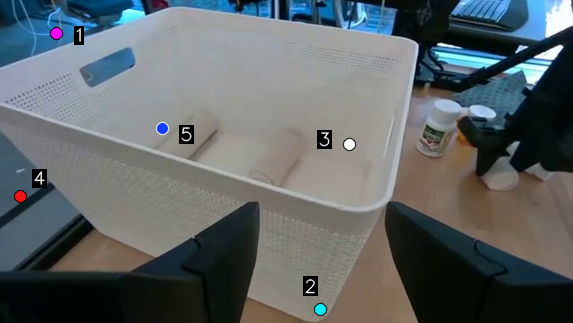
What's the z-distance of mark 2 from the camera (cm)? Mark 2 is at a depth of 29 cm.
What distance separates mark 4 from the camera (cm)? The estimated depth of mark 4 from the camera is 154 cm.
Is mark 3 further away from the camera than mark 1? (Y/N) N
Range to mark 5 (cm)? Along the camera's viewing axis, mark 5 is 47 cm out.
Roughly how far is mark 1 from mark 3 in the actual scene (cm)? Mark 3 lies at a distance from mark 1 of about 414 cm.
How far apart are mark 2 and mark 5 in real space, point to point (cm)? The segment joining mark 2 and mark 5 has a length of 36 cm.
